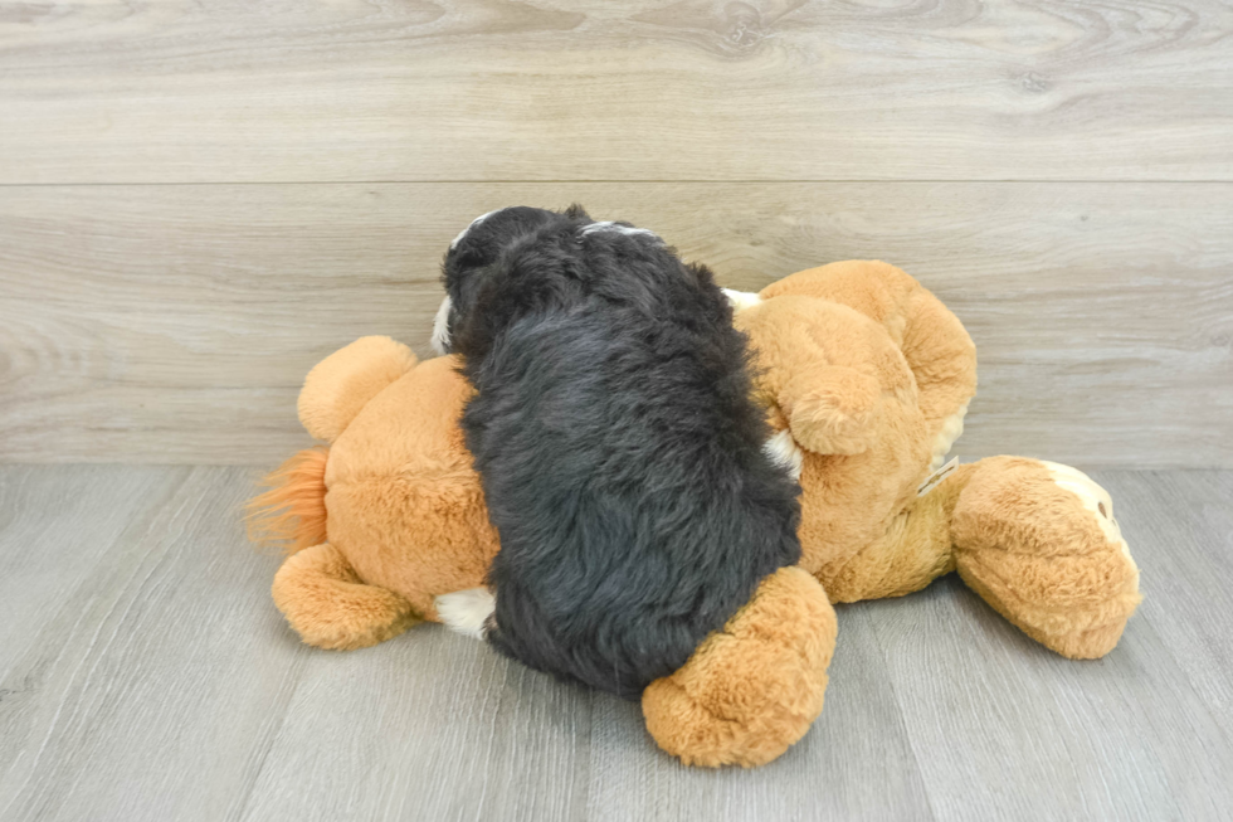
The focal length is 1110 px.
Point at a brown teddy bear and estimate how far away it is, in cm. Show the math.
Position in the image: (842, 451)
Edge pixels: (257, 507), (1106, 501)
Span in the image = sqrt((1106 - 257)^2 + (507 - 501)^2) = 849 px
True span: about 45.0 cm
Distance from the camera = focal length * true span / span in the image = 1110 * 45.0 / 849 = 58.8 cm
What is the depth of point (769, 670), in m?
0.508
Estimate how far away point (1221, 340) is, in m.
0.710
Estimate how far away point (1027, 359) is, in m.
0.721
